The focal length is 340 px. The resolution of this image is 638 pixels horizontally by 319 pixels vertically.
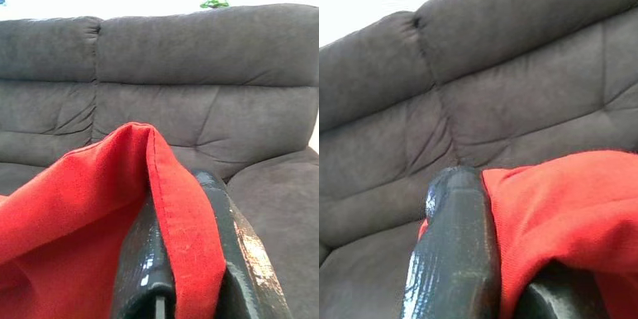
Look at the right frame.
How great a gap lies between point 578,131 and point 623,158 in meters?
0.764

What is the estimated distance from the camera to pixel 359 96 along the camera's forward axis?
86.0 centimetres

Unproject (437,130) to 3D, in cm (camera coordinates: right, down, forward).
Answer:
(-10.8, -7.7, 87.5)

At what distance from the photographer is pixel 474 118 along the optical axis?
2.791 ft

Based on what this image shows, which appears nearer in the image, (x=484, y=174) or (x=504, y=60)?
(x=484, y=174)

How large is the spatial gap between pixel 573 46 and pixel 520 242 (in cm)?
82.0

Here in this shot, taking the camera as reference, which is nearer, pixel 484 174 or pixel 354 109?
pixel 484 174

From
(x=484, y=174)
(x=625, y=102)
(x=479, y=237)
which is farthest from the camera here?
(x=625, y=102)

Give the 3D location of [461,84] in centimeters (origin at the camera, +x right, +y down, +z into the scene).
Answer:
(-4.4, -19.1, 85.6)

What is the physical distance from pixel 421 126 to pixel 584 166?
0.827 meters

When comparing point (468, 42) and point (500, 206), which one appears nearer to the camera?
point (500, 206)

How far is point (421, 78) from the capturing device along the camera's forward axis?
86.1 cm

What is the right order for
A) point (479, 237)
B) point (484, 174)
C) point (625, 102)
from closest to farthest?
point (479, 237)
point (484, 174)
point (625, 102)

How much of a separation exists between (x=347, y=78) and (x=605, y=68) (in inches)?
24.83

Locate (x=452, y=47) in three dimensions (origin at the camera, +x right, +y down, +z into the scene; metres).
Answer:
(-0.065, -0.275, 0.819)

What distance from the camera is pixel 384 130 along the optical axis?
2.894 ft

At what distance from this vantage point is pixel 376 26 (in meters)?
0.843

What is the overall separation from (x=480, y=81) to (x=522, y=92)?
110 mm

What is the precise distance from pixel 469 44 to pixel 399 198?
43.2 centimetres

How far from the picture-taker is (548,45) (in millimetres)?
814

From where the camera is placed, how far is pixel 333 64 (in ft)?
2.759

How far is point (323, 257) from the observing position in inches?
35.80

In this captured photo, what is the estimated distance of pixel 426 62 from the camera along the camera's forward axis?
0.849 m
